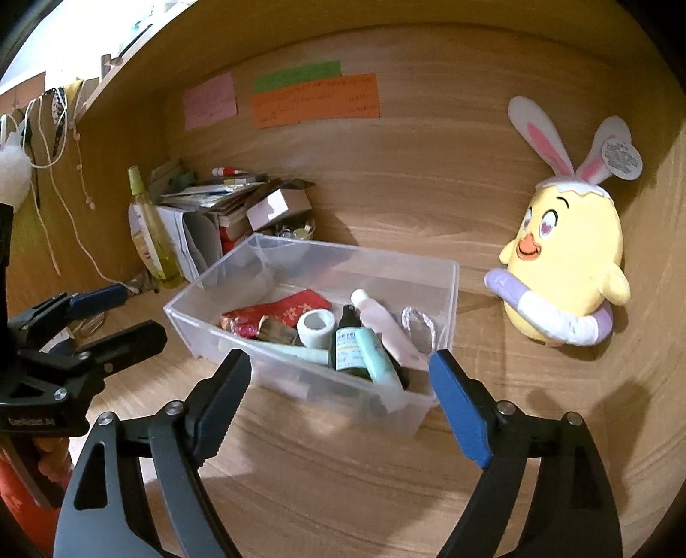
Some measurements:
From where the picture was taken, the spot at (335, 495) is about fifteen centimetres away.
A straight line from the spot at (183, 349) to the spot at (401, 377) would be twenty-six centimetres long.
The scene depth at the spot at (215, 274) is twenty-eight centimetres.
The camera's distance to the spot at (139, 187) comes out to thirty centimetres.
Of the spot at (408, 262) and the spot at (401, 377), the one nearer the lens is the spot at (401, 377).
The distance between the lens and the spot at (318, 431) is twenty centimetres.
